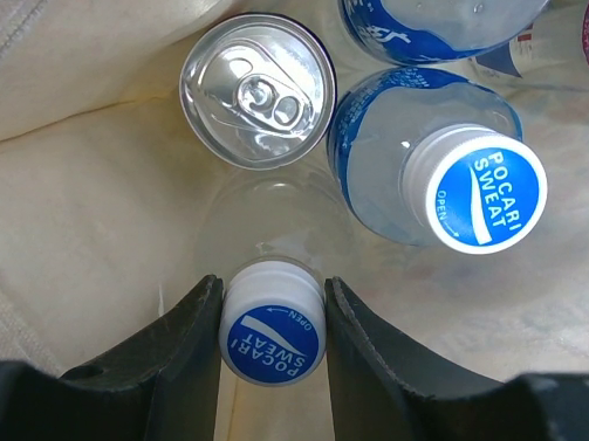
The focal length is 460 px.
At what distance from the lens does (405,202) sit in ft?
0.423

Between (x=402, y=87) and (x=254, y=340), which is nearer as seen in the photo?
(x=254, y=340)

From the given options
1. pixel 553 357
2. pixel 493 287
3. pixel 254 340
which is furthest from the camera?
pixel 493 287

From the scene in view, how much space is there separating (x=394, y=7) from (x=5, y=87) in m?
0.103

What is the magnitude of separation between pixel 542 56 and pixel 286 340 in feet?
0.599

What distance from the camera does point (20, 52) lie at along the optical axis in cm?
8.7

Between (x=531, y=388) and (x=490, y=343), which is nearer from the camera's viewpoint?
(x=531, y=388)

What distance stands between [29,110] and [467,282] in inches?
6.49

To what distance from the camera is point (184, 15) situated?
12.6 cm

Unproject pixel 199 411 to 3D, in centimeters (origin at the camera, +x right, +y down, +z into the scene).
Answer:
(-2.0, 3.9, 9.3)

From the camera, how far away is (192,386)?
3.38 inches

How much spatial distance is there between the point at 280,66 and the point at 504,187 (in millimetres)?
85

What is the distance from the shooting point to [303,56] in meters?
0.158

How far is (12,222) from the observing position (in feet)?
0.349

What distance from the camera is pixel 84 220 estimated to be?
0.427 feet

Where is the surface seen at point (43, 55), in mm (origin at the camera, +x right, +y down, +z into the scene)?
(-53, -35, 95)

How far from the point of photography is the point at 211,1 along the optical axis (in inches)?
5.20

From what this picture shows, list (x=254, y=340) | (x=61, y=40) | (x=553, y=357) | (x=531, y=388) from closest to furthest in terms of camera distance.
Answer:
(x=531, y=388) → (x=61, y=40) → (x=254, y=340) → (x=553, y=357)

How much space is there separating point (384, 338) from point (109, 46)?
9.5 centimetres

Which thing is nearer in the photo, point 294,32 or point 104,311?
point 104,311

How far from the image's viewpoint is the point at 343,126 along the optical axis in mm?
162

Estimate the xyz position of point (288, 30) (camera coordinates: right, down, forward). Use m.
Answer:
(-0.002, -0.063, 0.155)

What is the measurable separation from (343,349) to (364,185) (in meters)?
0.064
